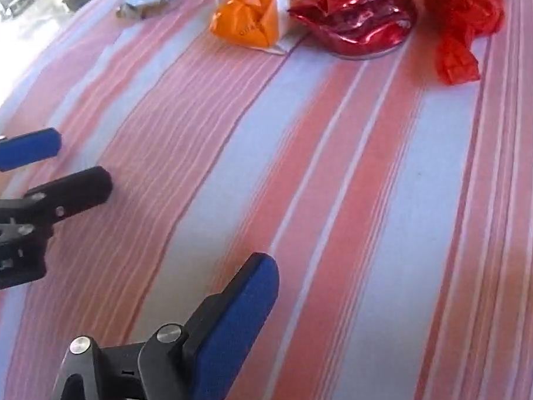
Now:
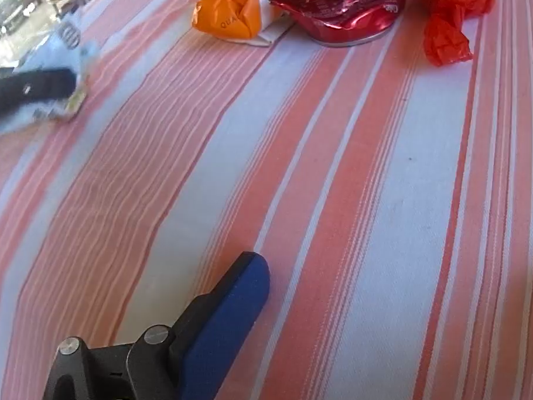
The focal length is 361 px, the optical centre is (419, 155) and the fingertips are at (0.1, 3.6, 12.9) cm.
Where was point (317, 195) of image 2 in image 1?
[330, 204]
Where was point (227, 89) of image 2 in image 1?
[243, 95]
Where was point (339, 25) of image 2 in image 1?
[354, 39]
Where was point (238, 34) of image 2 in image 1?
[255, 42]
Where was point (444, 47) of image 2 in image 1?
[454, 67]
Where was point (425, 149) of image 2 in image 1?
[433, 164]
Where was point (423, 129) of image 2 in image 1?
[431, 145]
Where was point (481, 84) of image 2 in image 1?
[487, 102]
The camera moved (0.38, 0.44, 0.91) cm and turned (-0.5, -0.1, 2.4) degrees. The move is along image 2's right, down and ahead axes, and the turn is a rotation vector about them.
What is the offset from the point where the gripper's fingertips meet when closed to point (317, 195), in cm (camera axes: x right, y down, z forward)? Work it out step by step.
Same point in image 1: (330, 204)
Lens distortion: too large to triangulate
Depth ~ 12.3 cm
Right of the camera = (x - centre x) * depth / focal length = (317 - 419) * 12.3 / 361 = -3.5 cm
Down from the camera = (y - centre y) * depth / focal length = (195 - 155) * 12.3 / 361 = 1.4 cm
Offset = (right, down, depth) - fingertips = (-3.5, 1.4, 12.3) - (0.1, 3.6, 12.9) = (-3.6, -2.2, -0.6) cm
Is that point where the fingertips would close? no
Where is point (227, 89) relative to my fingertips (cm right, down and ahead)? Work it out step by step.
Same point in image 1: (243, 95)
Lens distortion: too large to triangulate
Depth ~ 15.9 cm
Right of the camera ~ -9.6 cm
Down from the camera ~ -3.2 cm
Offset = (right, down, depth) - fingertips = (-9.6, -3.2, 15.9) - (0.1, 3.6, 12.9) = (-9.7, -6.8, 3.0) cm
Is that point where the fingertips would close? no
